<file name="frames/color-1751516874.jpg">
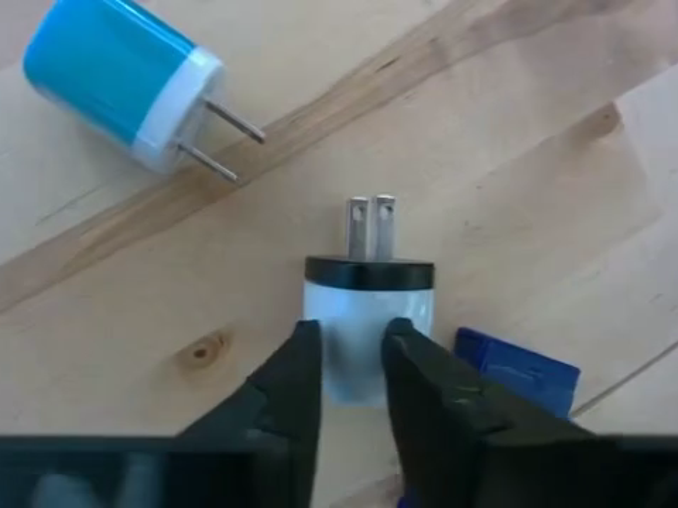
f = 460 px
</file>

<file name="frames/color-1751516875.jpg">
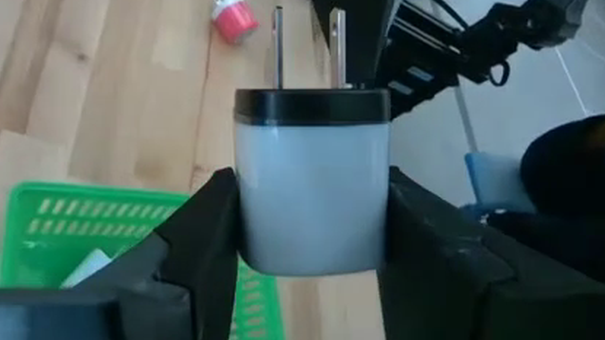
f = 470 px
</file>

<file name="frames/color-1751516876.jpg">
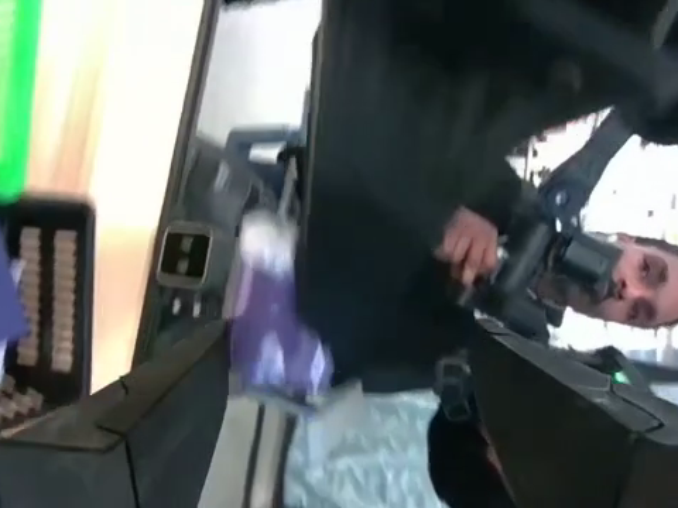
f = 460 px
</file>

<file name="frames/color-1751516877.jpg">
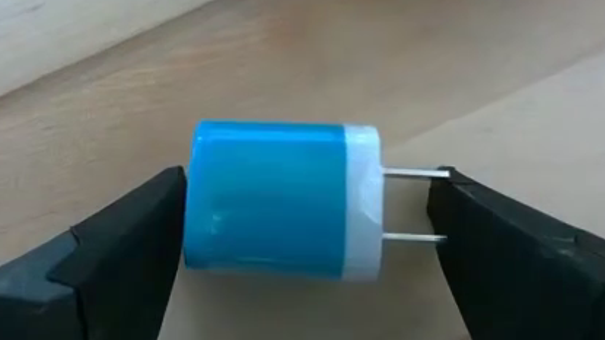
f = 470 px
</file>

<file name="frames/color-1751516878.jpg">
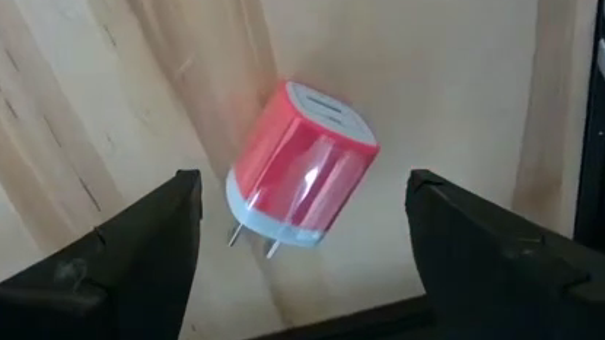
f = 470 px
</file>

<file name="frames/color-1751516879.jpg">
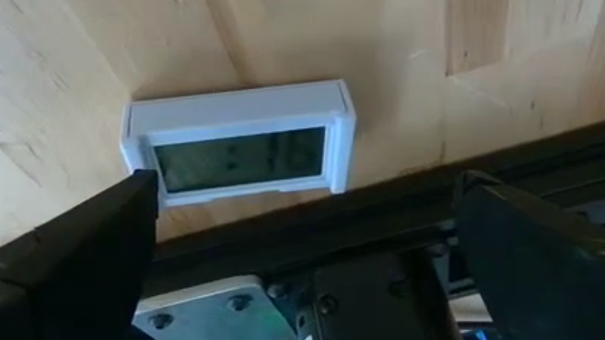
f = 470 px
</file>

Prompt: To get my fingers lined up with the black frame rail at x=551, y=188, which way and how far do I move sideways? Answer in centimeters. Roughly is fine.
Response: 9 right

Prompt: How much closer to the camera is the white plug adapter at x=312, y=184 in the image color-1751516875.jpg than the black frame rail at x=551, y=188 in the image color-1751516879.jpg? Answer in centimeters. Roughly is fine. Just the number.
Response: 7

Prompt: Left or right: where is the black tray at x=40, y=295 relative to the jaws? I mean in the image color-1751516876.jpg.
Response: left

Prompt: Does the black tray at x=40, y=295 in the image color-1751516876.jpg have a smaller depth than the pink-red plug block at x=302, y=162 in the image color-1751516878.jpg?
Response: No

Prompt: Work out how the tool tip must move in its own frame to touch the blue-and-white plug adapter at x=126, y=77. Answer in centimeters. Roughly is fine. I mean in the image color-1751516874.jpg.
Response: 5 left, then 6 up, then 0 forward

